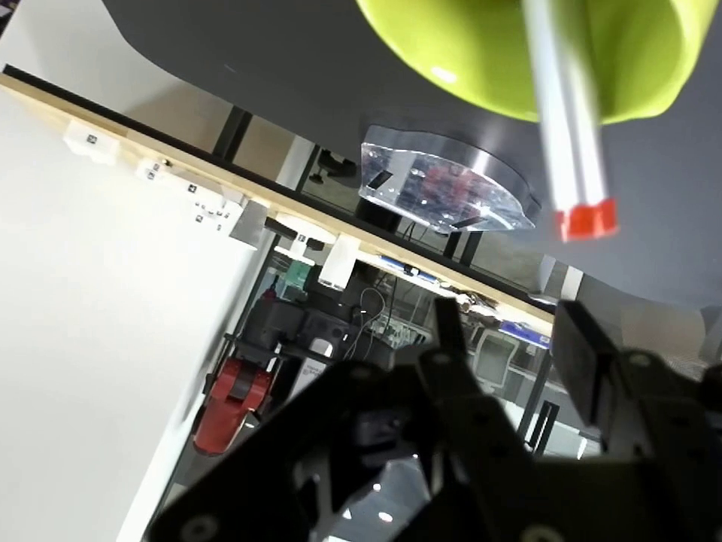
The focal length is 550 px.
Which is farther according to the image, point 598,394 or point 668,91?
point 668,91

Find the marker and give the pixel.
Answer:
(569,121)

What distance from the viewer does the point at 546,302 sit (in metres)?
1.594

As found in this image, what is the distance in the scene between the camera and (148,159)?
5.426 ft

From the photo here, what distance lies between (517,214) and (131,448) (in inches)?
77.45

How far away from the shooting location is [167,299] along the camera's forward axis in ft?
6.837

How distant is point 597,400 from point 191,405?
2.376 m

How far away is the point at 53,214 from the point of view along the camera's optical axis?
199.6cm

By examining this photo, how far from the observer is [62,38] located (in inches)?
79.60

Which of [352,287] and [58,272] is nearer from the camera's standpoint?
[58,272]

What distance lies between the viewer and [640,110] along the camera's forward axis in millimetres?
178

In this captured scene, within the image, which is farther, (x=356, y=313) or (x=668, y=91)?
(x=356, y=313)

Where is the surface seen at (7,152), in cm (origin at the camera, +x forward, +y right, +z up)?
(196.8, -118.4, 39.9)

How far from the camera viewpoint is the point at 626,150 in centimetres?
35.3

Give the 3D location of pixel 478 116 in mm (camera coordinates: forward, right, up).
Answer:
(399, 86, 113)

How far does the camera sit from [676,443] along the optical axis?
8.7cm

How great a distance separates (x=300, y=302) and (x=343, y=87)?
2.059 metres

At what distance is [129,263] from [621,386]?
83.69 inches
